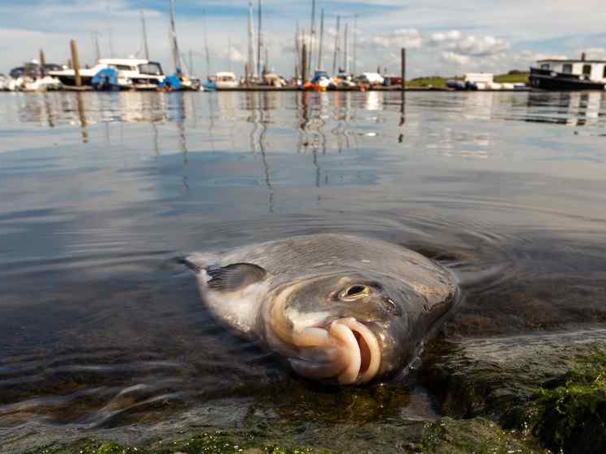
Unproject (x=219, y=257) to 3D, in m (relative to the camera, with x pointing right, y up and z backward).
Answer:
(-0.76, -0.28, -4.82)

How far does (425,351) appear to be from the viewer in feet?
10.1

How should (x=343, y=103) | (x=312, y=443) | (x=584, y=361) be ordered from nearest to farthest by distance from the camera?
(x=312, y=443)
(x=584, y=361)
(x=343, y=103)

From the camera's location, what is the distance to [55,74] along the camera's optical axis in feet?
246

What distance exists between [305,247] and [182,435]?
7.42ft

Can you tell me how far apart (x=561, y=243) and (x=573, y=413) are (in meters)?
3.88

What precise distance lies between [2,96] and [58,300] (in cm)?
5991

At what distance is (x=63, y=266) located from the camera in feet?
15.9

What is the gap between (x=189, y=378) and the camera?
2815 mm

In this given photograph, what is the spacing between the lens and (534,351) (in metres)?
2.77

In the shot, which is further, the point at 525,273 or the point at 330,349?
the point at 525,273

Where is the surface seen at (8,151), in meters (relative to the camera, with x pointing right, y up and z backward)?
(-6.48, 1.67, -12.01)

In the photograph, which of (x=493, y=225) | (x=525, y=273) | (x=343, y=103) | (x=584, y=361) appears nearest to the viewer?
(x=584, y=361)

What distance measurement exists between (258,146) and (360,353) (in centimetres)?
1068

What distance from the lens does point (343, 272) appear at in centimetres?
320

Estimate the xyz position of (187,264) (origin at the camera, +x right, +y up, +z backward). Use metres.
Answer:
(-1.05, -0.34, -4.85)

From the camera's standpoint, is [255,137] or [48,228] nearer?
[48,228]

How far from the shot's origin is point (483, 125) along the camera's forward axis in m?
19.3

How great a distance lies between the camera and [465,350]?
9.78 feet

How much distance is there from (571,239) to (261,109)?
89.3ft

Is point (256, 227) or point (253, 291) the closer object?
point (253, 291)

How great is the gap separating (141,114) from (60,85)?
5732cm

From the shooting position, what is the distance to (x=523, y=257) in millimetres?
4871
